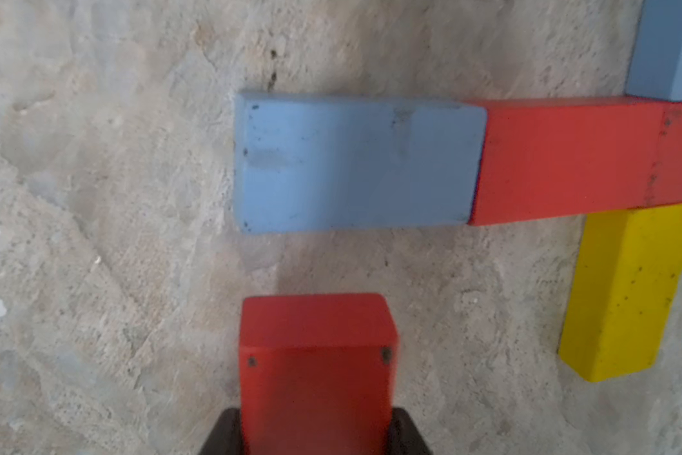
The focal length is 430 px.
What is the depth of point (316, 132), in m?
0.097
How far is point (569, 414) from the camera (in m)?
0.177
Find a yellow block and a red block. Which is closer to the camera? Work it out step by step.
Yellow block: pixel (634, 243), depth ≈ 13.9 cm
Red block: pixel (342, 402), depth ≈ 7.9 cm
Depths: 7.9 < 13.9
Closer to the camera: red block
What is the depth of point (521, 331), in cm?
15.7
